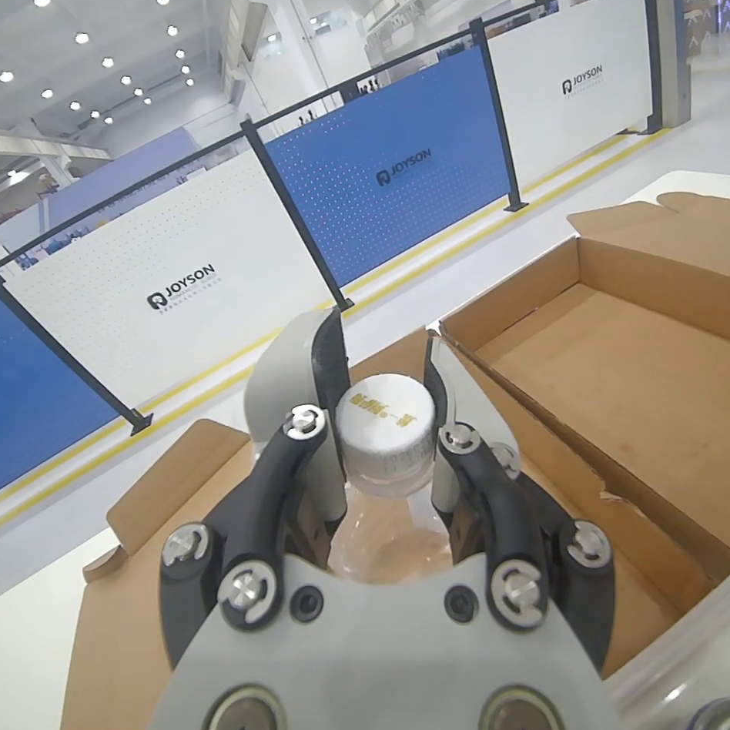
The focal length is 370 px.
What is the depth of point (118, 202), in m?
1.99
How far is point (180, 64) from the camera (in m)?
4.04
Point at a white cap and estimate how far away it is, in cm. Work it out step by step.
Pixel: (385, 420)
Edges: (386, 373), (386, 497)
Span in the image = 497 - 373 = 124 px
Real span ≈ 4.0 cm
Depth = focal length × real span / span in the image = 370 × 4.0 / 124 = 11.9 cm
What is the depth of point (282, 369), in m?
0.11
